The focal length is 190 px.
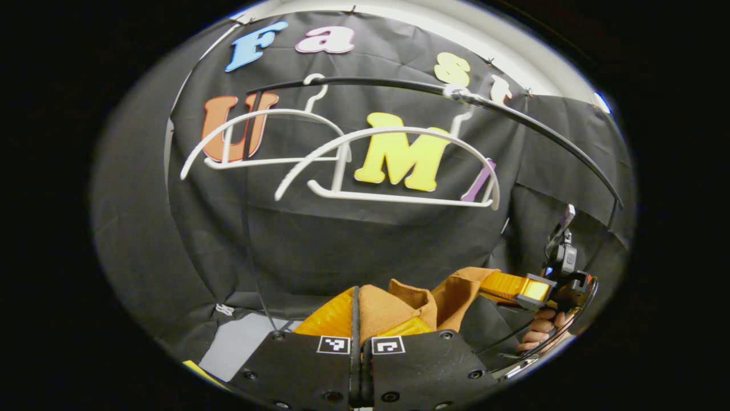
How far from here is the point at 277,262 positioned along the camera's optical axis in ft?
2.301

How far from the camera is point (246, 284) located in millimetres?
758

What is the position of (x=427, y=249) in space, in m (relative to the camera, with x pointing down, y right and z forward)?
(0.220, 0.301, 0.809)

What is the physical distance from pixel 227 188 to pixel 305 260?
46.3 cm

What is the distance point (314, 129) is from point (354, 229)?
435 millimetres

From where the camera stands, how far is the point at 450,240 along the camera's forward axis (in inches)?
30.40

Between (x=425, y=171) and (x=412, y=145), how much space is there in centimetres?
11.8

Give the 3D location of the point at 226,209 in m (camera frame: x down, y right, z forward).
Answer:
(0.004, -0.530, 0.558)

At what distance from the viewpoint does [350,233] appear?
27.41 inches

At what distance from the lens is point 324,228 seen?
2.190 ft

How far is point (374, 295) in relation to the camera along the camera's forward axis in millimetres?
112

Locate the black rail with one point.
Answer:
[513,114]

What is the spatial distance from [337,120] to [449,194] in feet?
1.762

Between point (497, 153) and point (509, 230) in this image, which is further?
point (509, 230)

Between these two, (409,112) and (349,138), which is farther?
(409,112)

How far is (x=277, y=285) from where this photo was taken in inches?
30.35

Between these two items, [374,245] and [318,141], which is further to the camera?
[374,245]

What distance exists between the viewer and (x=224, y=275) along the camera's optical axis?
0.668 metres

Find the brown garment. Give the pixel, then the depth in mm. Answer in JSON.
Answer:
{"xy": [393, 311], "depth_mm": 92}
